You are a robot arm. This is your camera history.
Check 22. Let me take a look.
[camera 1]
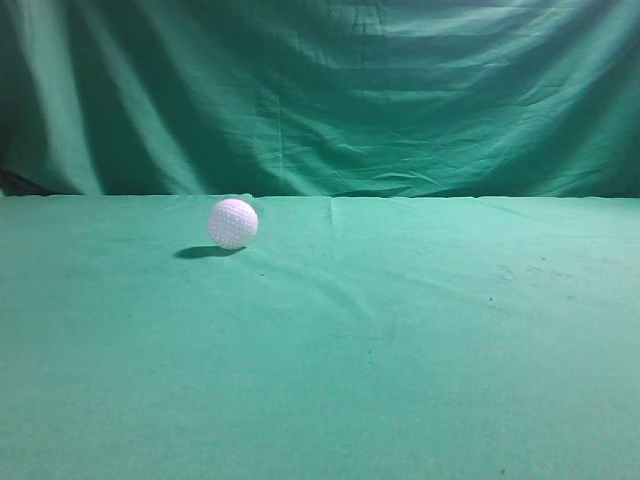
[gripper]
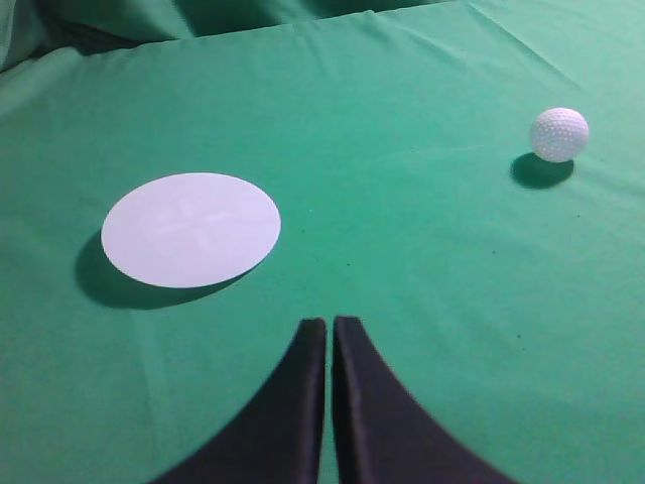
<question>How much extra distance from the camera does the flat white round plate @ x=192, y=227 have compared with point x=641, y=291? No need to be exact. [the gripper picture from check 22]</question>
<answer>6 cm</answer>
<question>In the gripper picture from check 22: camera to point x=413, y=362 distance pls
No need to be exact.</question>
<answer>26 cm</answer>
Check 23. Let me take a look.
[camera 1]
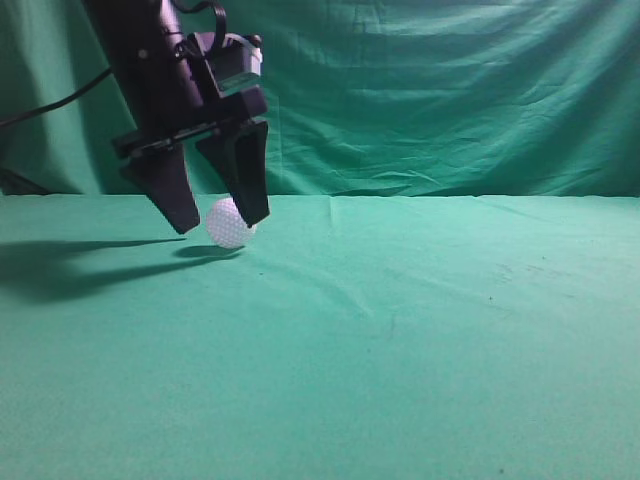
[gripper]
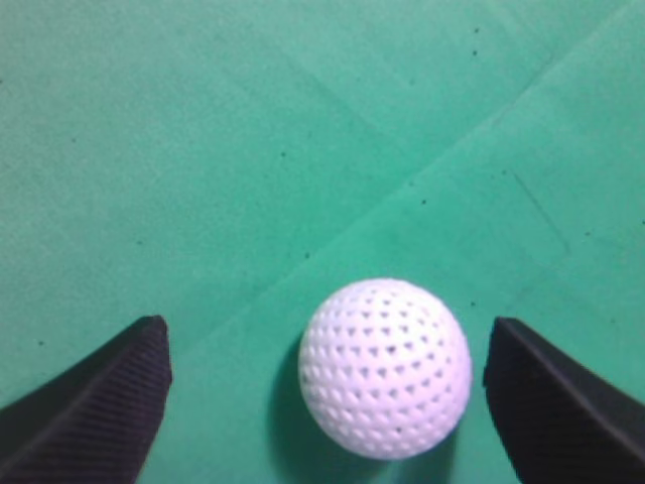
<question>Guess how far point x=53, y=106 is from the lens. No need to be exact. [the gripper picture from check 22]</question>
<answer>52 cm</answer>
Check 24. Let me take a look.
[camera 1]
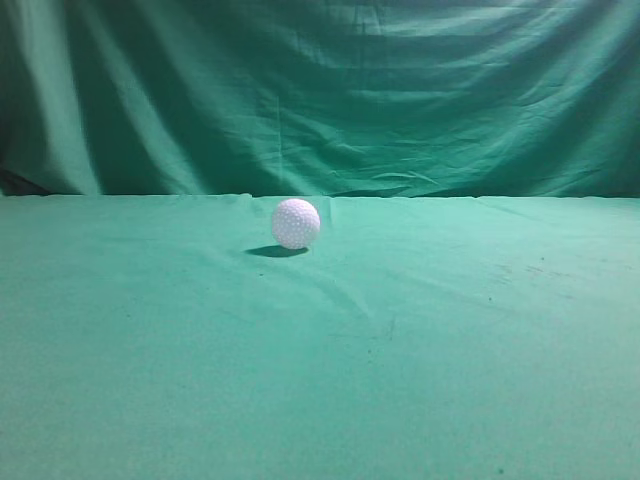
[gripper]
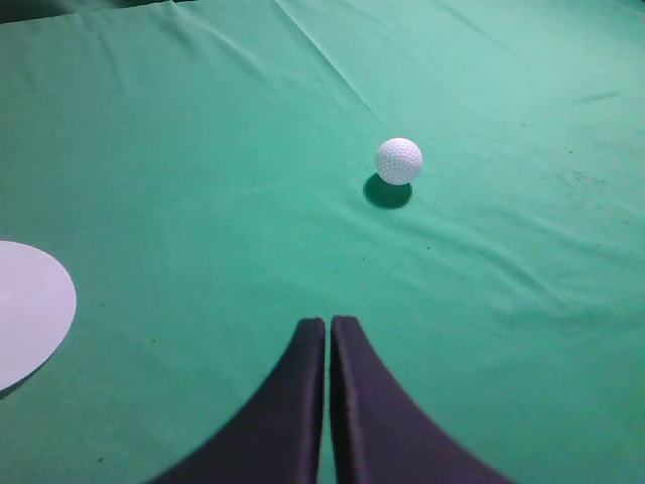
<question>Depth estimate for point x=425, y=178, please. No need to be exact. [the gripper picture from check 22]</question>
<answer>38 cm</answer>
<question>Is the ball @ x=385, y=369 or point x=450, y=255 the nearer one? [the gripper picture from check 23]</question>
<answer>the ball @ x=385, y=369</answer>
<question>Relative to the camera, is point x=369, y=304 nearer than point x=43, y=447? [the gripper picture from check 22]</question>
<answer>no</answer>
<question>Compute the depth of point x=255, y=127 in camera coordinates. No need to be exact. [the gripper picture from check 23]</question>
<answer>13 cm</answer>
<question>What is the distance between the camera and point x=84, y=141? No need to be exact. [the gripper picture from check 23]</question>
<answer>12 cm</answer>
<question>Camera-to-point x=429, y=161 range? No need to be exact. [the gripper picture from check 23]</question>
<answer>14 cm</answer>
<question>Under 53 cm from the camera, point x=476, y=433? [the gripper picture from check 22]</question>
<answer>yes</answer>
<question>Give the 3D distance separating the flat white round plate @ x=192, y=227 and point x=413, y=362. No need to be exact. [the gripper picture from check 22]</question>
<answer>18 cm</answer>
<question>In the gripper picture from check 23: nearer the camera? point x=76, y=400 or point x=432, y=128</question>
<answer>point x=76, y=400</answer>
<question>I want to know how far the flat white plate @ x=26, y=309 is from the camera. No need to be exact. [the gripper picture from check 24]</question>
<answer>32 cm</answer>
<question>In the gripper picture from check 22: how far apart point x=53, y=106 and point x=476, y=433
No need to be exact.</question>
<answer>51 cm</answer>
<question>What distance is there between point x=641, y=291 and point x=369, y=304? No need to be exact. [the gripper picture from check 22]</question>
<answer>15 cm</answer>
